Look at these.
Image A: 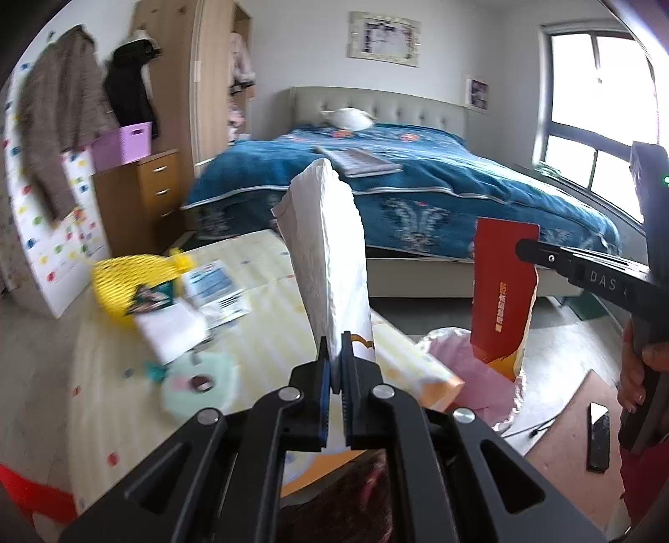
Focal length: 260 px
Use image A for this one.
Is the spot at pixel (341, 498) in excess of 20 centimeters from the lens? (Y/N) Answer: Y
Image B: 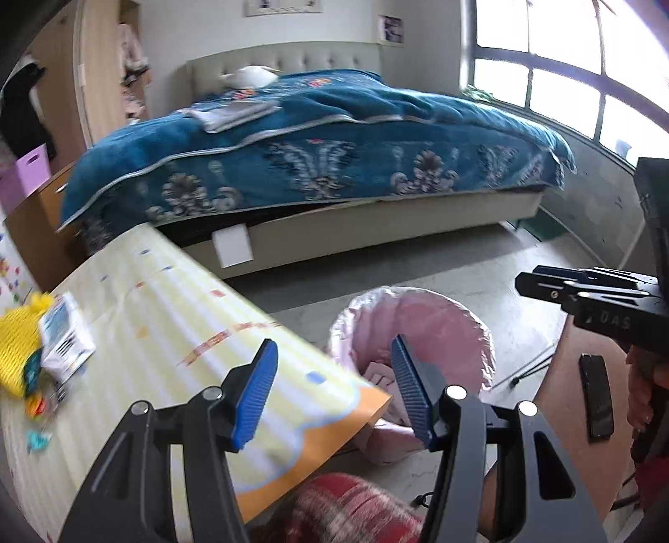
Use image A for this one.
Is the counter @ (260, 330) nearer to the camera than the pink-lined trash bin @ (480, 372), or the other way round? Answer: The closer one is the counter.
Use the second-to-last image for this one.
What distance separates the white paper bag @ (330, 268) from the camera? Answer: Estimated at 11.2 centimeters.
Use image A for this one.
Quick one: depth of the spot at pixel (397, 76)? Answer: About 193.0 centimeters from the camera.
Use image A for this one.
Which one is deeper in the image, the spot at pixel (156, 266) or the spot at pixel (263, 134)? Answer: The spot at pixel (263, 134) is further.
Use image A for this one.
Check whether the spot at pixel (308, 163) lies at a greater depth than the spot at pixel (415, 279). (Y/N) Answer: N
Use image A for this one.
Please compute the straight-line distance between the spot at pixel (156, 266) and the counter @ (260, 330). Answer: I get 20.8 centimeters.
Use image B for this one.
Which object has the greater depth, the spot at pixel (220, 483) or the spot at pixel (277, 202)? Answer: The spot at pixel (277, 202).
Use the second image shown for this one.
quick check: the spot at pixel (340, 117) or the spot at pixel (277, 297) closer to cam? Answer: The spot at pixel (340, 117), by the look of it.
